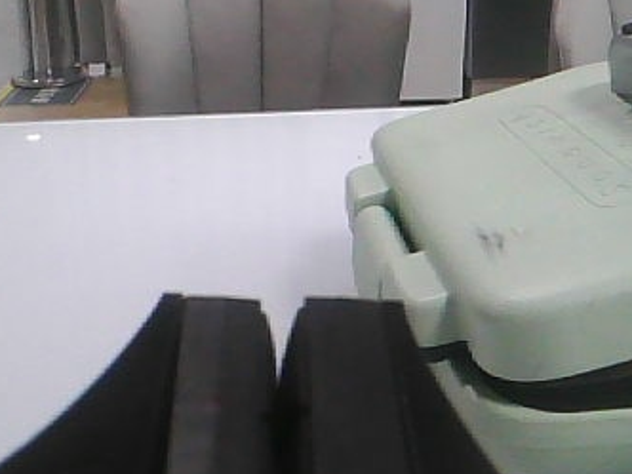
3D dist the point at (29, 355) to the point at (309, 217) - 24.0 centimetres.
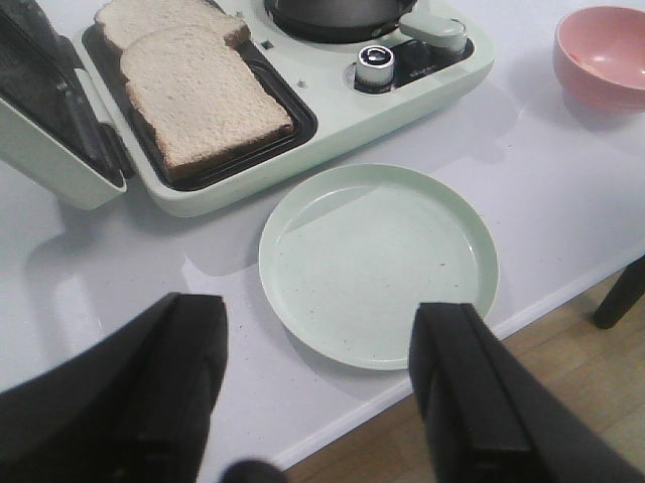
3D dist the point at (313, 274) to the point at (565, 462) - 32.8 centimetres.
